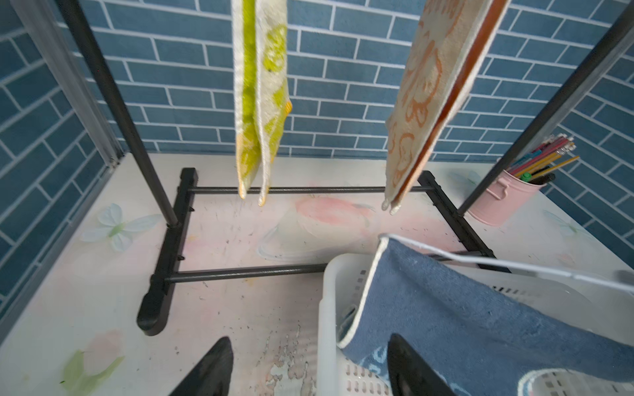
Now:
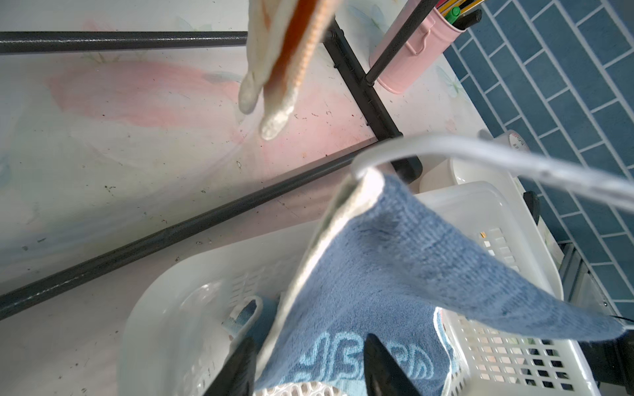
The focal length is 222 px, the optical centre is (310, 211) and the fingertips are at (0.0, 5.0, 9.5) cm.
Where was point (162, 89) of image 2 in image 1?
[333, 208]
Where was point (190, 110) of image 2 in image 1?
[344, 218]
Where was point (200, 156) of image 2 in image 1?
[345, 238]
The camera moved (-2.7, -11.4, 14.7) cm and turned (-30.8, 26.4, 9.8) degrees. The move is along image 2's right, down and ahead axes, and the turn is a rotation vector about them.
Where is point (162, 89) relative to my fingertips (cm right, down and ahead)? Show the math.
Same point in image 1: (333, 208)
Lens distortion: small
With the camera's turn undone = (333, 208) rotated by (30.8, -26.4, -9.8) degrees = (205, 73)
Disparity in x = 205 - 162 = 43 px
Pixels from centre = 205 - 310 = -105 px
Depth = (focal length · move right - pixels from centre · move ahead) / disparity = (222 · (-2.7) - (-105) · 14.7) / 43 = (-599.4 - (-1543.5)) / 43 = 944.1 / 43 = 22.0 cm
Right of the camera ≈ -14.6 cm
Down from the camera ≈ -11.5 cm
Offset = (right, down, depth) - fingertips = (-14.6, -11.5, 22.0) - (0.0, 5.0, 9.5) = (-14.6, -16.5, 12.5) cm
Would closing now pinch that exact spot? no
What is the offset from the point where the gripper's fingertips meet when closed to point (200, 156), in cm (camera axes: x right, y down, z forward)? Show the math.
Same point in image 1: (345, 238)
Lens distortion: small, but non-square pixels can throw off triangulation
Depth ≈ 21.6 cm
Right of the camera ≈ -10.6 cm
Down from the camera ≈ -5.0 cm
Offset = (right, down, depth) - fingertips = (-10.6, -5.0, 21.6) - (0.0, 5.0, 9.5) = (-10.6, -10.0, 12.1) cm
Would closing now pinch that exact spot? no
